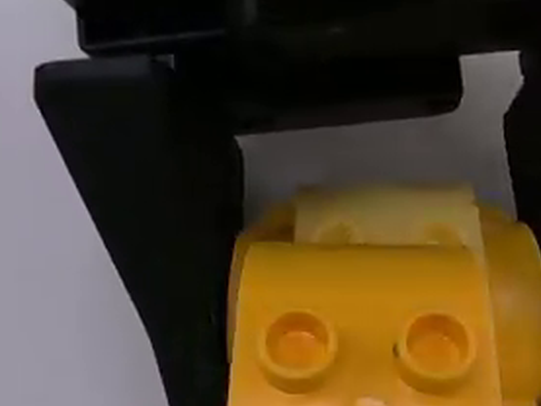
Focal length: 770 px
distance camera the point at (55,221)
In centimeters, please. 18.7 cm
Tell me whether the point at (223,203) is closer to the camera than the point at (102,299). yes
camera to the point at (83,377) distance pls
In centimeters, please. 16.4 cm
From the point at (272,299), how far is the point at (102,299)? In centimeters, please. 8.5 cm
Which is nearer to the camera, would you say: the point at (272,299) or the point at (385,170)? the point at (272,299)
